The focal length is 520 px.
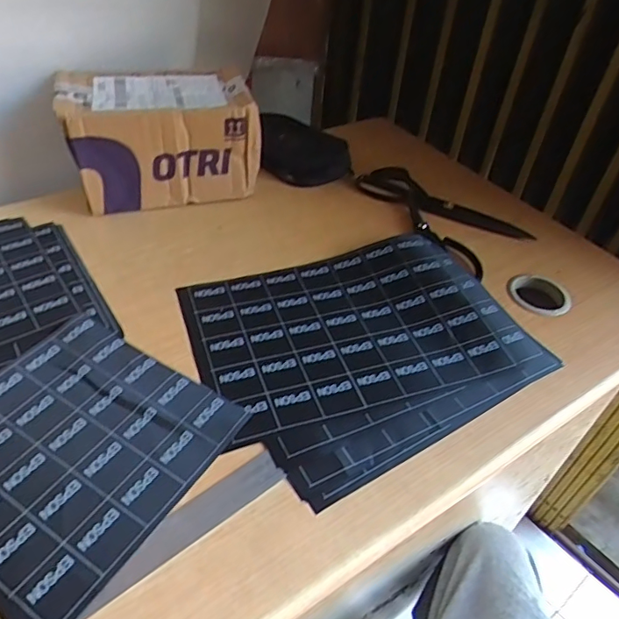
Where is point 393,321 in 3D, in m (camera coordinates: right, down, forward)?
(0.087, 0.012, 0.543)

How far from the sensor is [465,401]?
1.541 feet

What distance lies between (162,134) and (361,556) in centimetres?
49.3

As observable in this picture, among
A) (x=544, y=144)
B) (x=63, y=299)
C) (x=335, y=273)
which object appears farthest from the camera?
(x=544, y=144)

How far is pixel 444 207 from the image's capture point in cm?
69.8

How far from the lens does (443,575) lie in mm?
663

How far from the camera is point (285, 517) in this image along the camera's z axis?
0.387 m

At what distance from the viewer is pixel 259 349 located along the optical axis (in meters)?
0.506

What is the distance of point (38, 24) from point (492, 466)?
2.175 ft

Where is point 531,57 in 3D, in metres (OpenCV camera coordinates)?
(0.361, -0.410, 0.852)

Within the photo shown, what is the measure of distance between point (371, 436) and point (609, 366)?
257mm

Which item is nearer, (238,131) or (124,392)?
(124,392)

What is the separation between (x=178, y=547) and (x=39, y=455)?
5.39 inches

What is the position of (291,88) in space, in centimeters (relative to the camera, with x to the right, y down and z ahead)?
(-4.0, -48.9, 115.8)

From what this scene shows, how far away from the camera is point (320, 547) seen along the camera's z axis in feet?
1.217

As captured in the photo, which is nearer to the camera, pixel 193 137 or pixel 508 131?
pixel 193 137

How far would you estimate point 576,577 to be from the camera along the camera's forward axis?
1.082 meters

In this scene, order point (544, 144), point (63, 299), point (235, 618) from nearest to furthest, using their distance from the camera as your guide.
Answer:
1. point (235, 618)
2. point (63, 299)
3. point (544, 144)

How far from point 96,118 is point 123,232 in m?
0.129

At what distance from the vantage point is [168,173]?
0.646 metres

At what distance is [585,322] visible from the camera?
0.531m

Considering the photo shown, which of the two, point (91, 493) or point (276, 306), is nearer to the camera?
point (91, 493)

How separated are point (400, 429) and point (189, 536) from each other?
0.621ft
